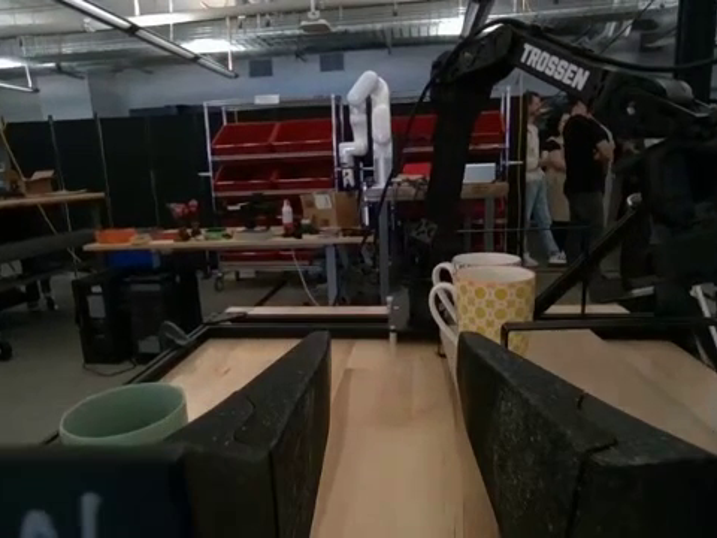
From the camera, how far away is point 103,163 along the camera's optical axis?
4.262 meters

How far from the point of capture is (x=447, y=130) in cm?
66.2

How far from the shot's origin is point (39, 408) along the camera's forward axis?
231.9 cm

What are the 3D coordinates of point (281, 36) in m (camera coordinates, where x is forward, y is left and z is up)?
(4.802, 0.763, 2.305)

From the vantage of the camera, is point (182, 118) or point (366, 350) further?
point (182, 118)

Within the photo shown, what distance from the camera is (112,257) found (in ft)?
9.824

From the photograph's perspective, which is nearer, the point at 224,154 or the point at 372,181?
the point at 372,181

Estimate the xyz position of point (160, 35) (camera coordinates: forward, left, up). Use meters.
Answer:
(4.668, 1.915, 2.262)

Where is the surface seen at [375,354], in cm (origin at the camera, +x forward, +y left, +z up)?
(70.8, -2.5, -12.6)

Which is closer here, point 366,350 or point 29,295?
point 366,350

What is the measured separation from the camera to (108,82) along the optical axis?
4915mm

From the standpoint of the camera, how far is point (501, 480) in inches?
3.28

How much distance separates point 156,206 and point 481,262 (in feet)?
13.627

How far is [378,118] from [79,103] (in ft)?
12.999

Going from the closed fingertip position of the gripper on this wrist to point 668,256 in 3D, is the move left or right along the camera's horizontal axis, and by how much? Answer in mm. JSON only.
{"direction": "right", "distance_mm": 259}

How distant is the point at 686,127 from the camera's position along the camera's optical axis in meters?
0.420

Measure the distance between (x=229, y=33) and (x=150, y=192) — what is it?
5.871 feet

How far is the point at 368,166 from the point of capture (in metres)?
2.600

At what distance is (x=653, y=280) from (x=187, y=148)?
14.057 feet

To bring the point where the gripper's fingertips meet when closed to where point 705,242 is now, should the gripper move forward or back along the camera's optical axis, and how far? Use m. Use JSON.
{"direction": "forward", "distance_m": 0.281}

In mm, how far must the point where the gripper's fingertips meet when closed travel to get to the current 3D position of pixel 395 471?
360

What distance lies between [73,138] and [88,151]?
190 mm

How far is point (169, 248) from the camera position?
107.45 inches

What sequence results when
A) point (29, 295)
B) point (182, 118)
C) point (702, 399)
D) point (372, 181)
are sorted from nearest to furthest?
point (702, 399) → point (372, 181) → point (29, 295) → point (182, 118)

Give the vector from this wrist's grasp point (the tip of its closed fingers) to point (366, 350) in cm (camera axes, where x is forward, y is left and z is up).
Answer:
(61.4, -0.2, -10.2)

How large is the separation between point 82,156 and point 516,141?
3.691 meters

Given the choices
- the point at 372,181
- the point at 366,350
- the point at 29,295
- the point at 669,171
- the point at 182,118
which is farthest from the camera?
the point at 182,118
